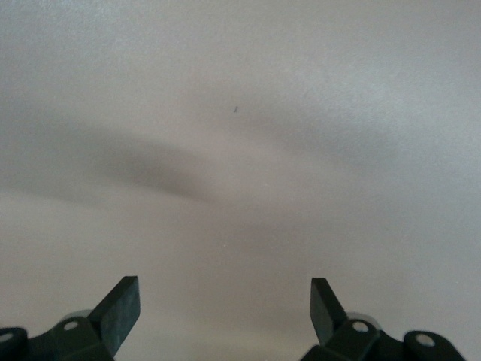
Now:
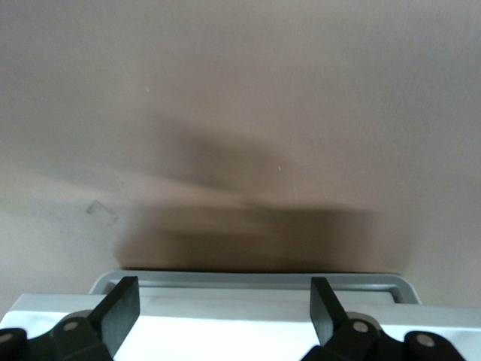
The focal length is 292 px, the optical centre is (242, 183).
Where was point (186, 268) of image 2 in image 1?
out of view
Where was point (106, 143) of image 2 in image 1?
out of view
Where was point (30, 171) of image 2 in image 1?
out of view
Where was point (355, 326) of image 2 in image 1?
on the gripper
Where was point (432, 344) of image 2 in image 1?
on the gripper
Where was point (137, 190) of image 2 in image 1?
out of view
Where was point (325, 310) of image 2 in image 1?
on the gripper
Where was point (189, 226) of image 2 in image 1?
out of view
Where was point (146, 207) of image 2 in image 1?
out of view
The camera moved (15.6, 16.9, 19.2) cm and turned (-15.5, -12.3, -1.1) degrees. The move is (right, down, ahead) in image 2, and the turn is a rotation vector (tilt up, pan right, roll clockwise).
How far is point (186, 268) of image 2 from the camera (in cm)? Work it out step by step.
Same point in image 1: out of view, so can't triangulate
Depth by eye ~ 27.8 cm
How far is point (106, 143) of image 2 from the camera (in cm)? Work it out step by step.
Same point in image 1: out of view, so can't triangulate
Depth by eye ~ 19.7 cm
